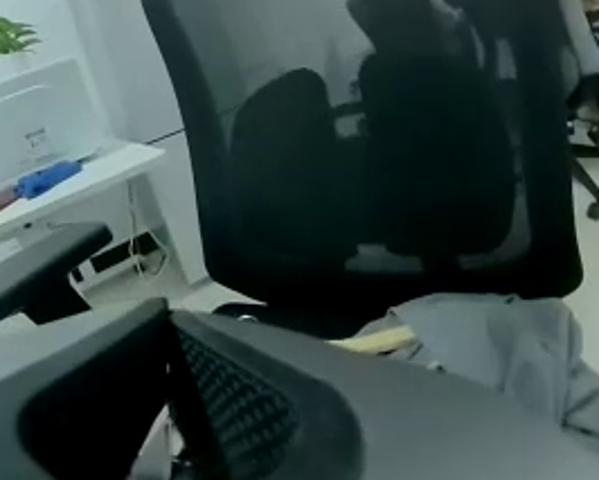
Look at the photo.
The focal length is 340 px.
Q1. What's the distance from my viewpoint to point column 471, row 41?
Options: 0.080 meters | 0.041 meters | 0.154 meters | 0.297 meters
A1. 0.297 meters

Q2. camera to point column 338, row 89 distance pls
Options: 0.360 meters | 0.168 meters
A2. 0.360 meters

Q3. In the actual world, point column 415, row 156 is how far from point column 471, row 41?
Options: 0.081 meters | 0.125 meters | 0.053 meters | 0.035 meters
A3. 0.125 meters

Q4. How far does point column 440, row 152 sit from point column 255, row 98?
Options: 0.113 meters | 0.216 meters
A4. 0.216 meters

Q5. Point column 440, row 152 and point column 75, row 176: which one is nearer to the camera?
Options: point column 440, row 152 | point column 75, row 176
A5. point column 440, row 152

